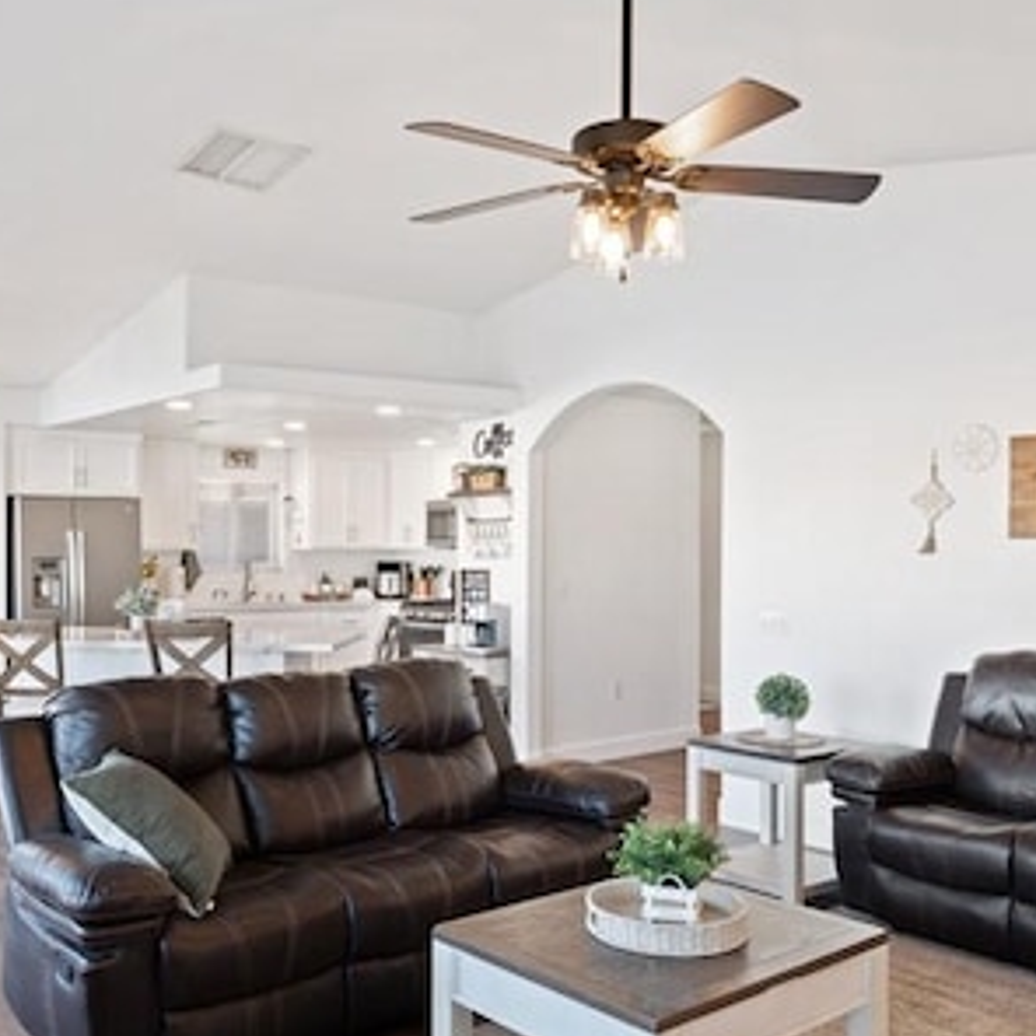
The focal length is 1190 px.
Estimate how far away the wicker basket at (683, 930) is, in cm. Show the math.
Opposite edges: (583, 914), (750, 927)
Physical span ≈ 39.1 cm
Apparent span = √((750 − 583)² + (927 − 914)²) = 168 px
Depth = focal length × physical span ÷ apparent span = 1190 × 39.1 ÷ 168 = 277.0 cm
